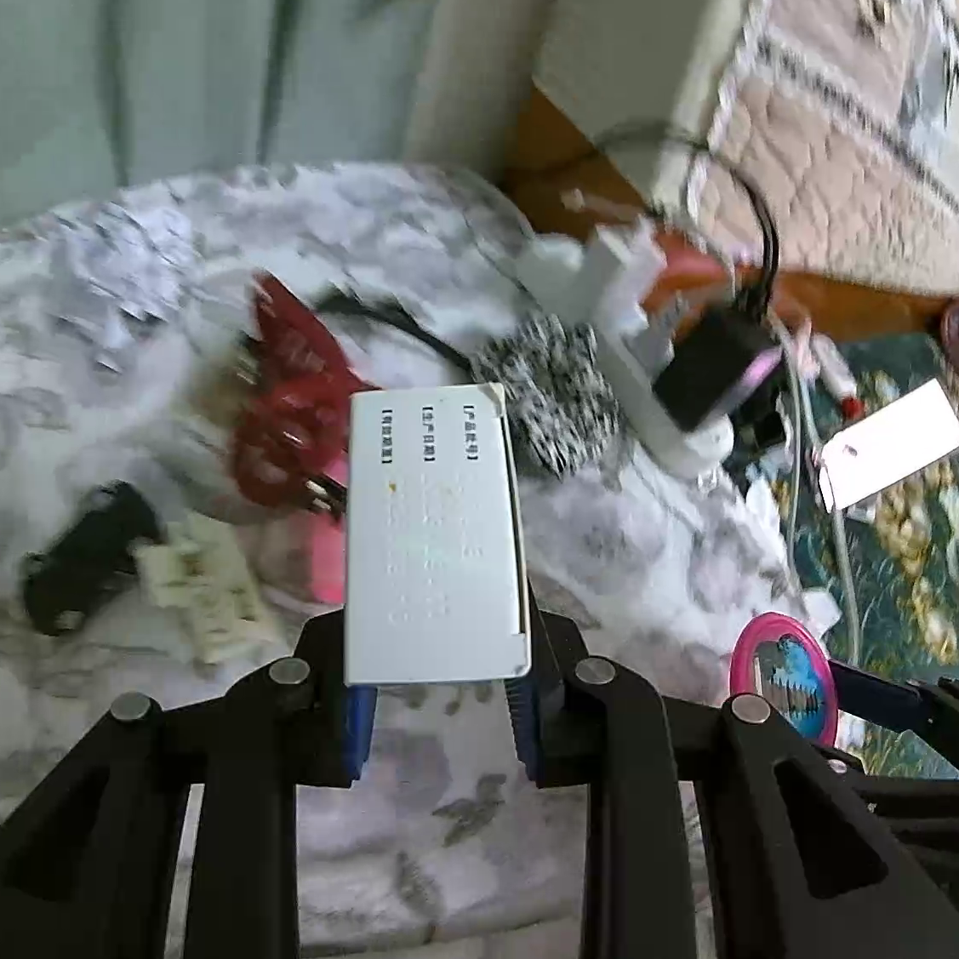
Is the white box at pixel (434, 524) too wide to fit in a gripper that opens to 50 mm? no
which direction does the white box at pixel (434, 524) need to be dragged to reach the phone, right or left? right
How does the white box at pixel (434, 524) compare with the phone in distance from the camera? Answer farther or closer. closer
